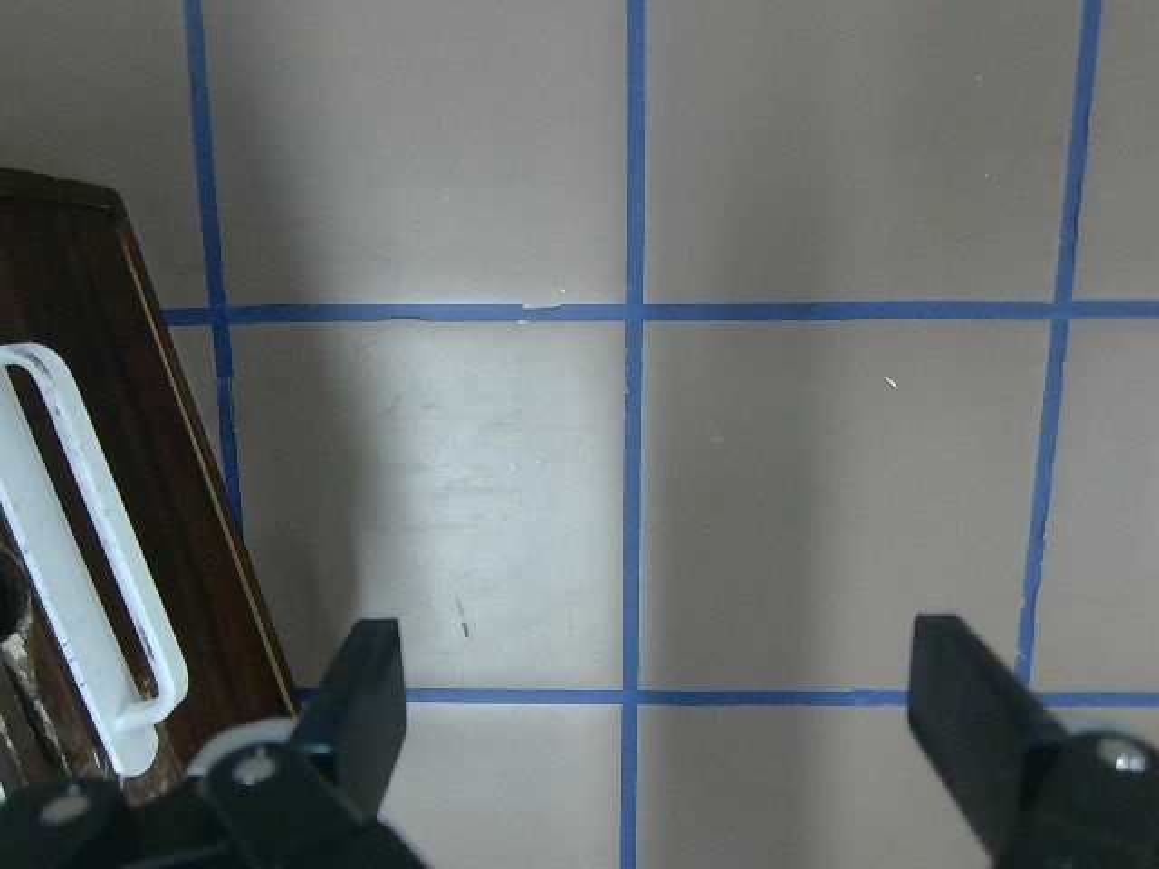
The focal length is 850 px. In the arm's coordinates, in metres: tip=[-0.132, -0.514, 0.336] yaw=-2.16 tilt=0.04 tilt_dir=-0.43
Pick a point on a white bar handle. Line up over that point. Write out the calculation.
White bar handle: pixel (122, 716)
Spot straight below the gripper: (631, 402)
Gap right in the picture ≈ -0.214 m
Gap up in the picture ≈ -0.107 m
Picture right, in the arm's axes = (cos(yaw), sin(yaw)) = (cos(-2.16), sin(-2.16)) = (-0.556, -0.831)
Picture up, in the arm's axes = (-sin(yaw), cos(yaw)) = (0.831, -0.556)
Move = gap right * picture right + gap up * picture up = -0.214 * (-0.556, -0.831) + (-0.107) * (0.831, -0.556) = (0.030, 0.237) m
Target = tip + move = (-0.132, -0.514) + (0.030, 0.237) = (-0.102, -0.277) m
Distance to move = sqrt(0.030^2 + 0.237^2) = 0.239 m
Already lined up (within 0.02 m)? 0.239 >= 0.02, so no
